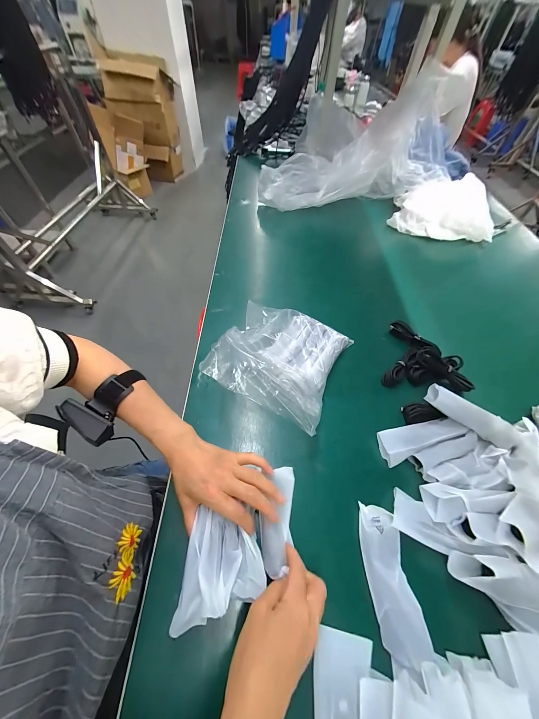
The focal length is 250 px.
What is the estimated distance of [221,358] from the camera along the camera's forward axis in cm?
41.4

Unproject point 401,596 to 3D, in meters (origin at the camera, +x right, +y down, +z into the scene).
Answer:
(0.149, 0.269, 0.278)

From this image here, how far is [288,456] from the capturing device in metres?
0.39

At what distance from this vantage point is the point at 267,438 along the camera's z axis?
1.325ft

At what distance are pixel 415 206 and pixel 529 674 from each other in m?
1.05

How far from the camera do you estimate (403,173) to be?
2.709ft

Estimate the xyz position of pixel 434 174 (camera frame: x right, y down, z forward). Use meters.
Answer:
(0.534, -0.600, 0.793)

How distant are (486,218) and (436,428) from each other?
0.80 m

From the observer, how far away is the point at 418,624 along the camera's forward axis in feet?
0.88

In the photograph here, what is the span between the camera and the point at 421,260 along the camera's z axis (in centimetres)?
84.2

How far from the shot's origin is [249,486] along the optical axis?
0.983 feet

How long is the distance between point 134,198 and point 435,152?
2.34 metres

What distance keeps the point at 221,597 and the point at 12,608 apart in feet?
0.58

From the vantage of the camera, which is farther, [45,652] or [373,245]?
[373,245]

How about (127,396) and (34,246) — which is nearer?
(127,396)

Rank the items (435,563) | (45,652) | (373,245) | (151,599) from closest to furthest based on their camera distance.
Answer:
(45,652)
(151,599)
(435,563)
(373,245)

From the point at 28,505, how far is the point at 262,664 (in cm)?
22.9

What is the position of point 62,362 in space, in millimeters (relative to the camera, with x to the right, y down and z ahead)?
(-262, 3, 311)

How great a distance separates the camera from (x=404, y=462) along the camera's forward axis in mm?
389

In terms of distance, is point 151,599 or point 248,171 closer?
point 151,599

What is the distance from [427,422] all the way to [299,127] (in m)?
1.59

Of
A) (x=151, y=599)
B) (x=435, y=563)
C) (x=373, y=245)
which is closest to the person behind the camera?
(x=151, y=599)

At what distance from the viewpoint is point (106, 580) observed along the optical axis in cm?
23.0
